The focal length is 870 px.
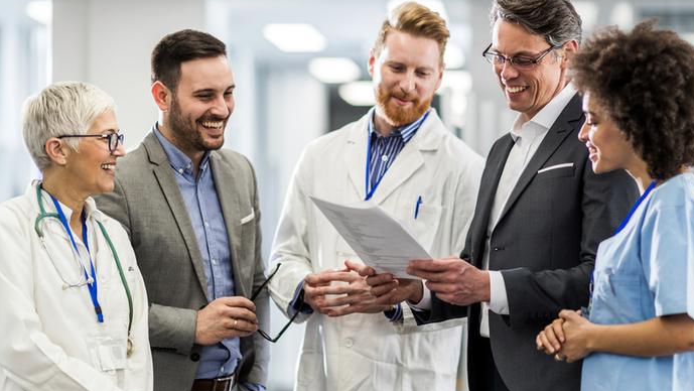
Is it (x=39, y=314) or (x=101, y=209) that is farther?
(x=101, y=209)

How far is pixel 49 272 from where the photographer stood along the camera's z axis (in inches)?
82.7

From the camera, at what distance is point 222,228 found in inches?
107

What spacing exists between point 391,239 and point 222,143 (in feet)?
2.66

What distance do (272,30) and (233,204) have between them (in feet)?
12.1

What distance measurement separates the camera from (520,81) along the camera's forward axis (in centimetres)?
239

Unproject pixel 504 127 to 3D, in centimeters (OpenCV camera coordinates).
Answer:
(91, -39, 499)

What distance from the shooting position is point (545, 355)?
2192 mm

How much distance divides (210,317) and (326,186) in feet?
2.18

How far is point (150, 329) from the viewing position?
97.1 inches

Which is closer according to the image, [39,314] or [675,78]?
[675,78]

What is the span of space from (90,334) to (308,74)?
16.6 feet

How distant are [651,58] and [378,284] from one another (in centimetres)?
111

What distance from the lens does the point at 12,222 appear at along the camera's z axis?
209cm

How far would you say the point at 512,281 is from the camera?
214 cm

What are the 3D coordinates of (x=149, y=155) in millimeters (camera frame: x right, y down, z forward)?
(-604, -122, 2673)

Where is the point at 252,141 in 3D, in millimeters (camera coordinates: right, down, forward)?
(-730, -416, 6716)

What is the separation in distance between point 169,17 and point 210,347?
3.54 metres

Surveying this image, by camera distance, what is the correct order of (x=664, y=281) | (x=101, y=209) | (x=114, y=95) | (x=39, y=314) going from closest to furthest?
(x=664, y=281)
(x=39, y=314)
(x=101, y=209)
(x=114, y=95)

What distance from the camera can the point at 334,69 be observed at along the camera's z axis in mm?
6905

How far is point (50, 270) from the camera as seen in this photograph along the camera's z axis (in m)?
2.10

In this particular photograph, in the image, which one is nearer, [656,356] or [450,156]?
[656,356]

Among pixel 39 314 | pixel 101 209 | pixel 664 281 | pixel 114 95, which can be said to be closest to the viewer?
pixel 664 281
